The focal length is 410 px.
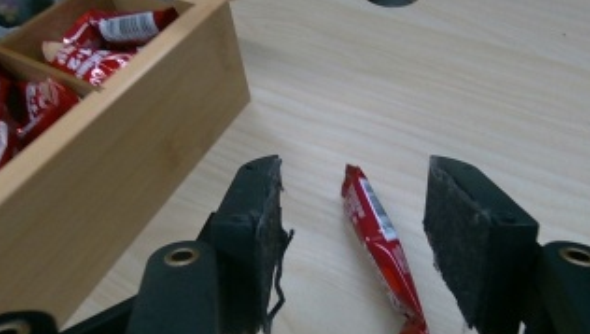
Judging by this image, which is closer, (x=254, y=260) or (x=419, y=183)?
(x=254, y=260)

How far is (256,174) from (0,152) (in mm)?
123

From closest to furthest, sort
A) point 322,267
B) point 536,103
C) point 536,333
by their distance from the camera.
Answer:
point 536,333
point 322,267
point 536,103

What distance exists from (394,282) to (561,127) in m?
0.15

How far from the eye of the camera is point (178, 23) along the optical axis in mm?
199

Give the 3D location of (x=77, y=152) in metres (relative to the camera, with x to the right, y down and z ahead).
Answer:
(-0.085, -0.006, 0.164)

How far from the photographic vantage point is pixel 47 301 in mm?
179

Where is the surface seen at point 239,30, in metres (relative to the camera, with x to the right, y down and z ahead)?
(-0.043, -0.107, 0.318)

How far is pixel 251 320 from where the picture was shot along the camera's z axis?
7.7cm

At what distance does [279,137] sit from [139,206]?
0.09m

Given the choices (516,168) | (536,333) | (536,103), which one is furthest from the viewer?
(536,103)

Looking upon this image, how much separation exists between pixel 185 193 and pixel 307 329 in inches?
3.96

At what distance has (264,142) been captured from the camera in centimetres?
24.9

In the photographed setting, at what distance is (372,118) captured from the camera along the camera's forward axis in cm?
25.4

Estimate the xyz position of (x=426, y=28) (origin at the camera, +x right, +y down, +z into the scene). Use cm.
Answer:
(10.1, -10.6, 30.3)

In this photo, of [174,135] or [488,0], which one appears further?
[488,0]

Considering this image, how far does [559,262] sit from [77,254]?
0.610ft

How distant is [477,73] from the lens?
0.27 metres

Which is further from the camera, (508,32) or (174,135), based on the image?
(508,32)

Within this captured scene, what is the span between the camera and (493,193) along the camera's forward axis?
76mm

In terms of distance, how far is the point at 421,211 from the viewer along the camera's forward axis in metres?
0.21

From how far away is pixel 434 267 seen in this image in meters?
0.19

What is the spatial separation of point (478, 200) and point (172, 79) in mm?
162
